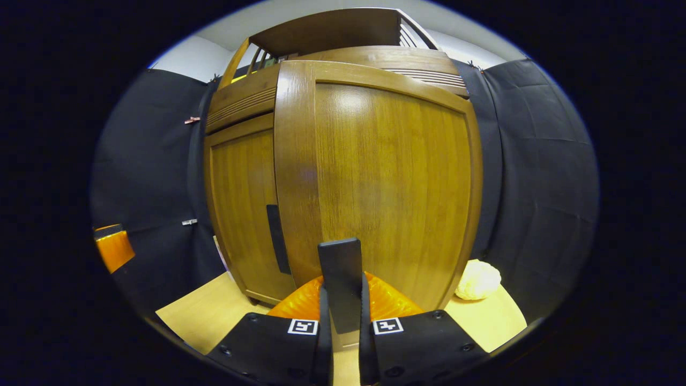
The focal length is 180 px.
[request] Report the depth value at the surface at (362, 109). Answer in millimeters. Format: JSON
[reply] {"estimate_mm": 142}
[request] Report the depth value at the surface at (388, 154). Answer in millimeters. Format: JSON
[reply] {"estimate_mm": 158}
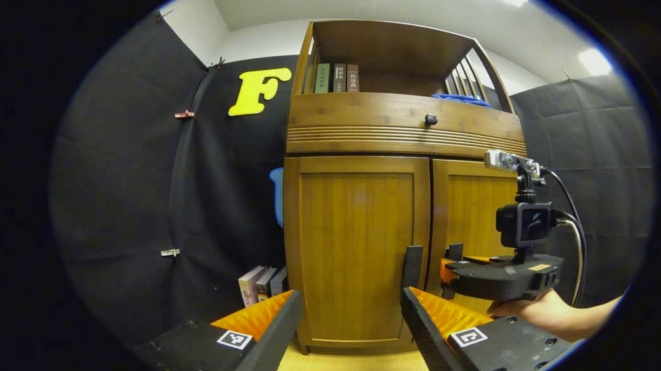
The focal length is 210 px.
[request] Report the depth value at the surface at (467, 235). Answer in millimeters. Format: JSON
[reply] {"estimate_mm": 339}
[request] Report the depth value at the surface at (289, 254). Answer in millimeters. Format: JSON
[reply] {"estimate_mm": 372}
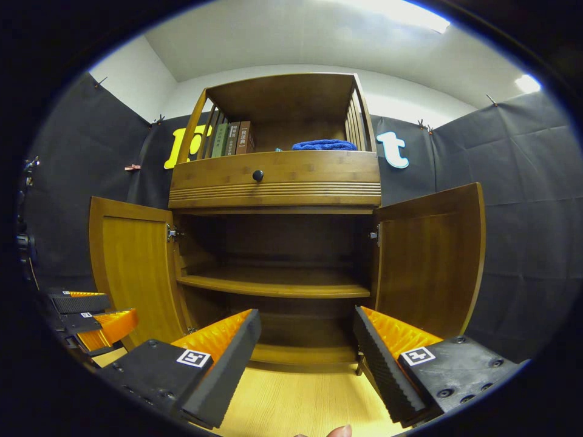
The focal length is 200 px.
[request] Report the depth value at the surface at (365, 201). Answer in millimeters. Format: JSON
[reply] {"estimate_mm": 417}
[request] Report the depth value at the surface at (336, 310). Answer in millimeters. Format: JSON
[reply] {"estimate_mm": 780}
